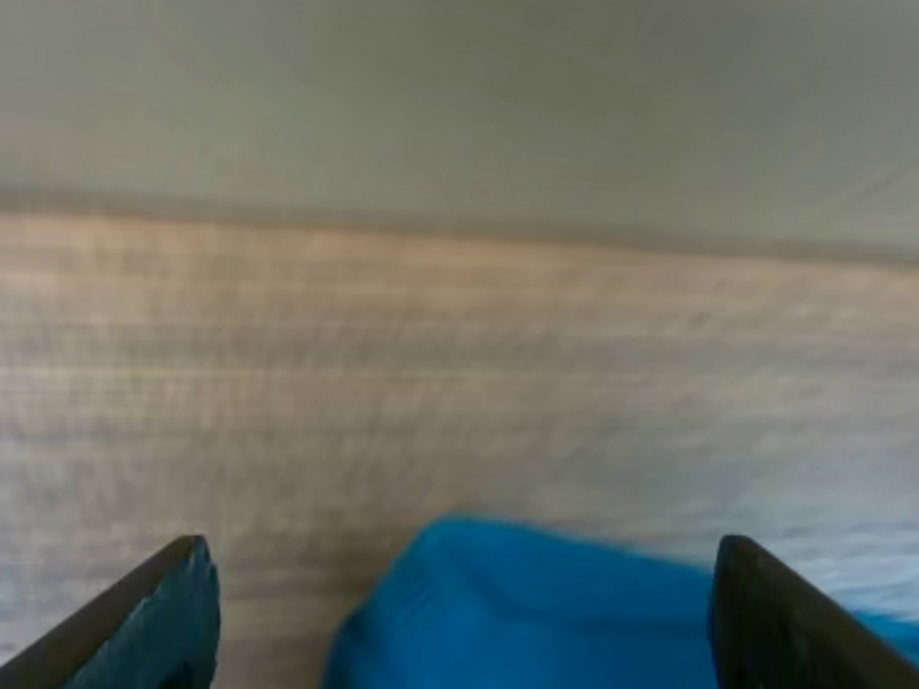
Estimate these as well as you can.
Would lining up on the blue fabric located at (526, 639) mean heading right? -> yes
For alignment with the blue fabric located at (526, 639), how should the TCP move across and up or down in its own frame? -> right: 1.1 centimetres and down: 5.4 centimetres
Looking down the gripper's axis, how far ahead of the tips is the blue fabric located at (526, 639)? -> 3.8 centimetres
